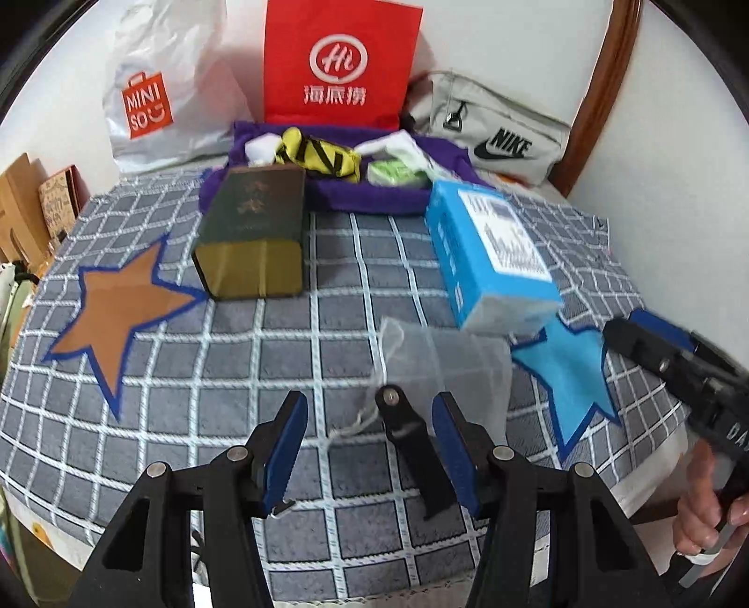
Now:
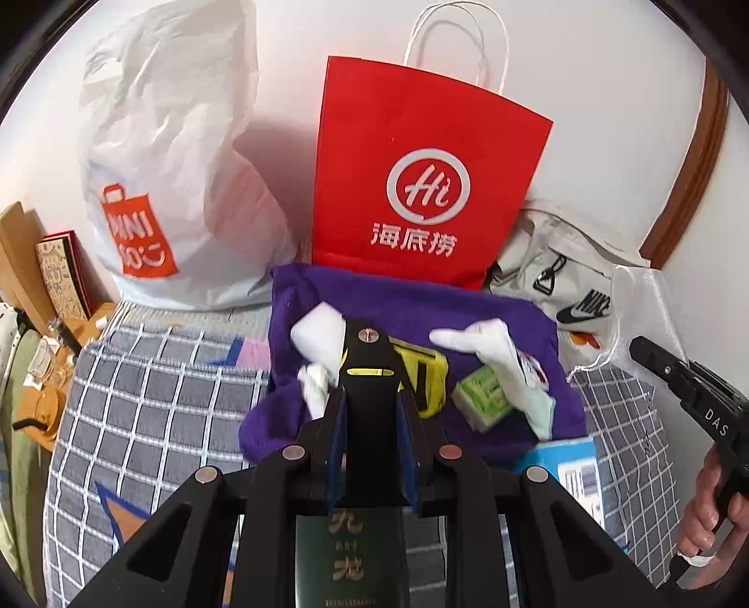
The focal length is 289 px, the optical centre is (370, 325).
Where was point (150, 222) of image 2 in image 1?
[159, 90]
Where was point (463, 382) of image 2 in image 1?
[374, 163]
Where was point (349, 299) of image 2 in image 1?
hidden
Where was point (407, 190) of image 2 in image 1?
[324, 61]
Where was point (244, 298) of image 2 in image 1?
[215, 143]
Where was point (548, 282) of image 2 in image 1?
[456, 122]
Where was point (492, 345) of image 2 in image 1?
[396, 142]
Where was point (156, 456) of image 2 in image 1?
[134, 234]
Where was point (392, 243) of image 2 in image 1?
[319, 100]
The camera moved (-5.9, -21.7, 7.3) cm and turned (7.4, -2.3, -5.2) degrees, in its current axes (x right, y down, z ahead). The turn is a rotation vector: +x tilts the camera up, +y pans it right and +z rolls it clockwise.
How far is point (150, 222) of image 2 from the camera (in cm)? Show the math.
Same point in image 1: (159, 90)
Lens distortion: too large to triangulate
Depth ≈ 17.3 cm
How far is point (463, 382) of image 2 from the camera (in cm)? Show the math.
Same point in image 1: (374, 163)
Lens distortion: too large to triangulate
Depth ≈ 27.3 cm
